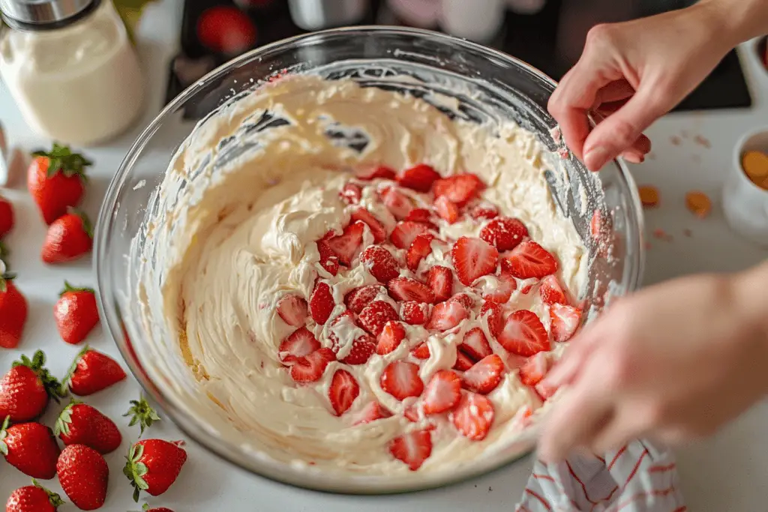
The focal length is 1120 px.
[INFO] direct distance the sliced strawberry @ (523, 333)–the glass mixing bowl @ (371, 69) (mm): 174
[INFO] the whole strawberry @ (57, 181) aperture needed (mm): 33
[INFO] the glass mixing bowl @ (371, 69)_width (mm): 277
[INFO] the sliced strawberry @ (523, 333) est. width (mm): 26
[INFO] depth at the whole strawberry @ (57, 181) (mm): 628
